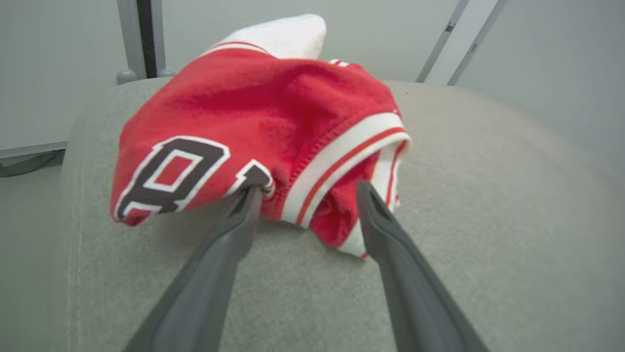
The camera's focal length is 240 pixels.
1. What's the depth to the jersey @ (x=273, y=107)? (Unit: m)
I'd estimate 0.118 meters.
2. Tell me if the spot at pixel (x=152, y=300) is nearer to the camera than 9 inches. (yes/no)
Yes
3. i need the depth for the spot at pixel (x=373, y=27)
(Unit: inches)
The camera is 29.8 inches from the spot at pixel (x=373, y=27).
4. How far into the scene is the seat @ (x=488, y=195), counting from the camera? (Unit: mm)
I'd say 220 millimeters.
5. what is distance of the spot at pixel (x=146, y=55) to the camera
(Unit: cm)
Estimated at 49.7 centimeters.
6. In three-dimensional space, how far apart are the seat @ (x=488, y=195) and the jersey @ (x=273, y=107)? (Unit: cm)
Straight line: 21.8 centimeters.
